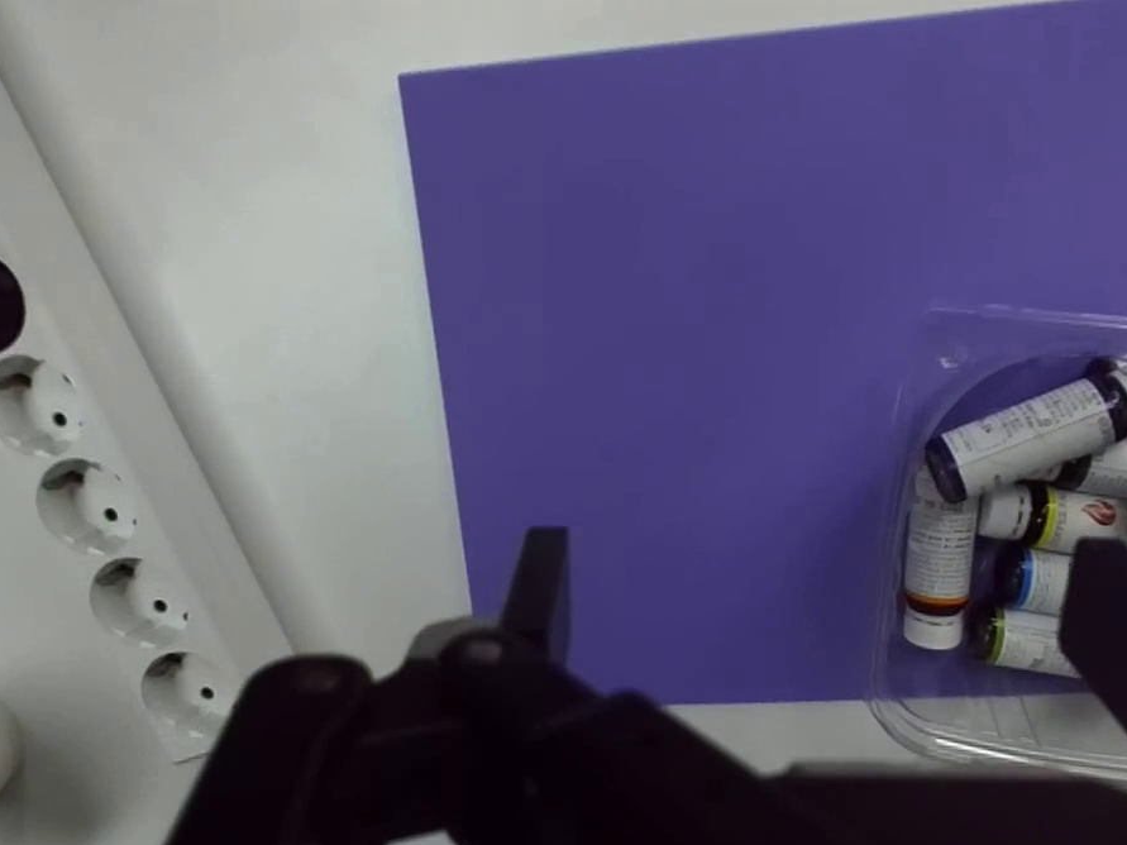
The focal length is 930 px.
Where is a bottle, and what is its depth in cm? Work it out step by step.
Location: (1063, 425)
Edges: (1039, 396), (1068, 458)
Span in the image = sqrt((1068 - 1039)^2 + (458 - 396)^2) = 68 px
True span ≈ 2.2 cm
Distance from the camera = focal length * true span / span in the image = 930 * 2.2 / 68 = 30.1 cm
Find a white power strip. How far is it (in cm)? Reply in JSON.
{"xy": [79, 457], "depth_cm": 34.6}
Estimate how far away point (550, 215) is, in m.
0.344
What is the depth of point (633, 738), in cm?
9.2
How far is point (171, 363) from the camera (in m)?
0.374
